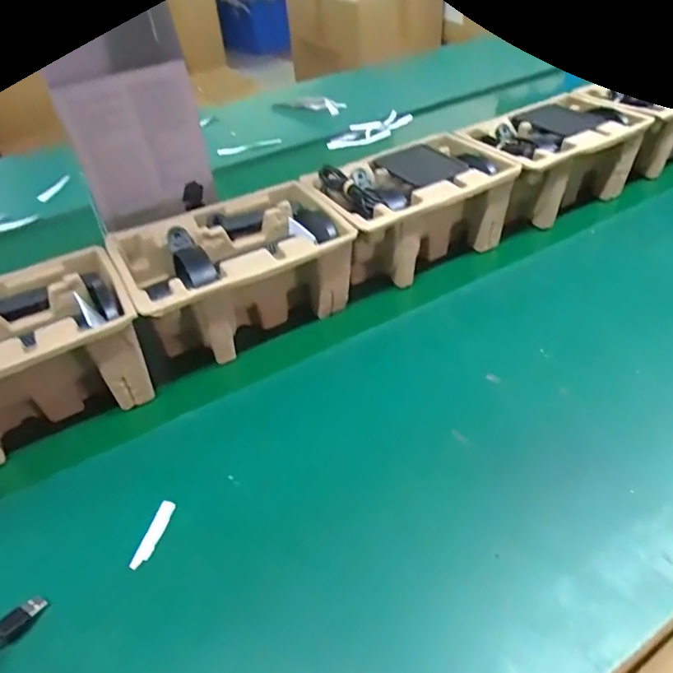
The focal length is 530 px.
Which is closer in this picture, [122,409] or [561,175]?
[122,409]

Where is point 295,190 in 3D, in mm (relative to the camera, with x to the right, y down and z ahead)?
(-47, -167, 607)

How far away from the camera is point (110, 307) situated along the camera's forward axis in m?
0.479

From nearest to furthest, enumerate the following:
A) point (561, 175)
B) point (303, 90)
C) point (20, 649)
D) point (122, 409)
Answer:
point (20, 649), point (122, 409), point (561, 175), point (303, 90)

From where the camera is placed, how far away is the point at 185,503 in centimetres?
42.6

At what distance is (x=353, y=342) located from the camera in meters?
0.535

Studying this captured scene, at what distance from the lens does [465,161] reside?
2.158ft

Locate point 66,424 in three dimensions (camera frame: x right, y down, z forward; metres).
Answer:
(-0.260, 0.085, 0.511)

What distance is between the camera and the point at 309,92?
3.805ft

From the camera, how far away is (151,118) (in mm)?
594

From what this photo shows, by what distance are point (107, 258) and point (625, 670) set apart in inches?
20.35

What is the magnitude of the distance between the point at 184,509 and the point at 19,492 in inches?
5.76

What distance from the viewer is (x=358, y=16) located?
1.674 m

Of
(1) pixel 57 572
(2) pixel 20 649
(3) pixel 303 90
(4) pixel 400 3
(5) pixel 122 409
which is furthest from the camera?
(4) pixel 400 3

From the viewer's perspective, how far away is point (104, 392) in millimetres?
515

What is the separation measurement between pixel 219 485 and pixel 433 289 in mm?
344

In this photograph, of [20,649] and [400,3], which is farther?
[400,3]

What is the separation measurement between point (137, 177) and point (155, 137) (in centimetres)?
4.9

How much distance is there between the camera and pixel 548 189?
2.206 ft

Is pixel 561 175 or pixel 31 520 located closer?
pixel 31 520

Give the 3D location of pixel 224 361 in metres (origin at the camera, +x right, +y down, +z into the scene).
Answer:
(-0.117, 0.026, 0.552)

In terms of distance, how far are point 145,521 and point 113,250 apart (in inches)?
10.19

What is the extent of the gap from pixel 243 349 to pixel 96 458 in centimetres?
18.5
